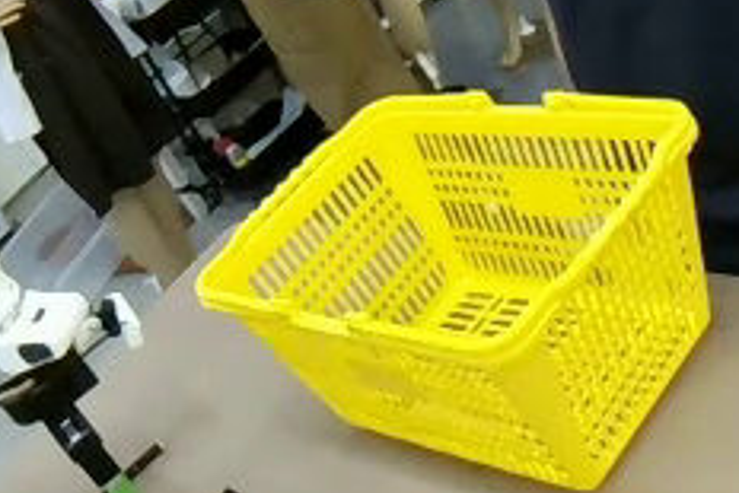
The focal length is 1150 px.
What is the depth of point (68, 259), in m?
3.432
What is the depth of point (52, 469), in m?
1.154
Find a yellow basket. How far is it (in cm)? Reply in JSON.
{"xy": [476, 275], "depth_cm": 106.0}
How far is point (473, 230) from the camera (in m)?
1.025
